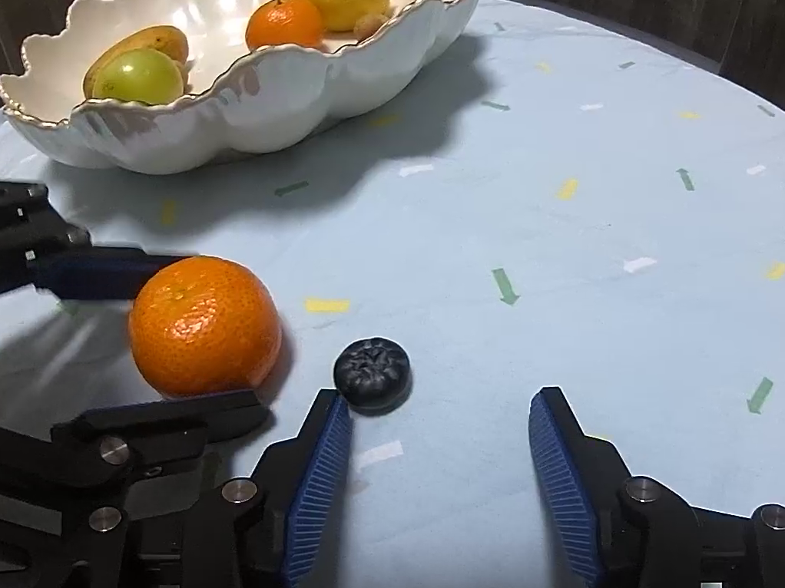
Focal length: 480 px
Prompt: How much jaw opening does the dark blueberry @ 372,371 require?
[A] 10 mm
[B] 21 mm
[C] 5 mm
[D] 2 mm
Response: [B] 21 mm

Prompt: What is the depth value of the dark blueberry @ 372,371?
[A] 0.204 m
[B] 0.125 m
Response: [B] 0.125 m

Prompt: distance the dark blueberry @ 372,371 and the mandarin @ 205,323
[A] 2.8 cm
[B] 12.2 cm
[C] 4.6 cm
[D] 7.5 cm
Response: [C] 4.6 cm

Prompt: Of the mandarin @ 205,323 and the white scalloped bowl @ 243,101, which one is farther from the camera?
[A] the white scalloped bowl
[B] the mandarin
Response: [A] the white scalloped bowl

